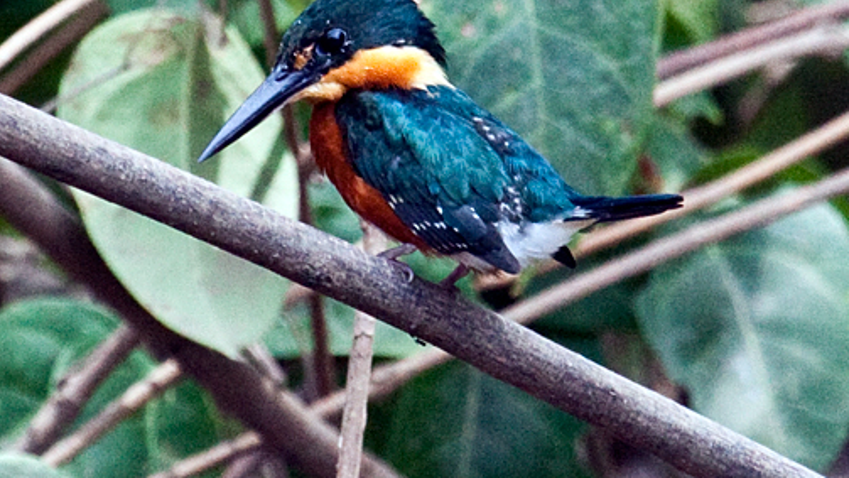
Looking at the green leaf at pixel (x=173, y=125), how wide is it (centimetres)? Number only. 4.7
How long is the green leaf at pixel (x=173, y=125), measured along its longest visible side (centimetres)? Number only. 7.9
